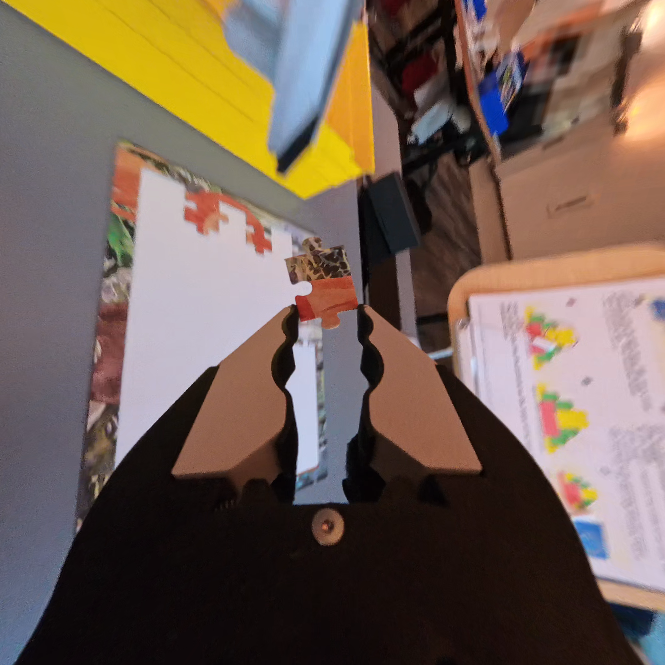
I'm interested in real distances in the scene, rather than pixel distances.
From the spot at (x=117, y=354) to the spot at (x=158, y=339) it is 3 cm.
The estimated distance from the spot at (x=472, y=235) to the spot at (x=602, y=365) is 445 cm.
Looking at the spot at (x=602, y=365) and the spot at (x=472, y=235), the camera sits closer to the spot at (x=602, y=365).
